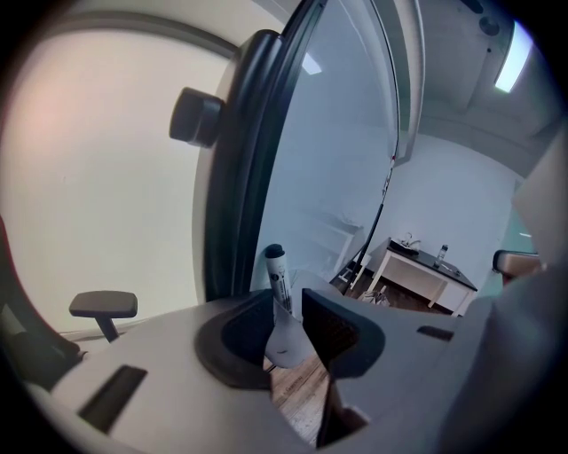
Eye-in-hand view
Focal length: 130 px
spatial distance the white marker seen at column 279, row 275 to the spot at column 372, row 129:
12.8 inches.
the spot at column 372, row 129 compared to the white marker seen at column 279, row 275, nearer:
The white marker seen at column 279, row 275.
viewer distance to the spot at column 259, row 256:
4.3 inches.
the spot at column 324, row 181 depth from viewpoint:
5.5 inches.
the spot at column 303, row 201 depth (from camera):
4.9 inches.
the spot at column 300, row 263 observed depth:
6.5 inches.
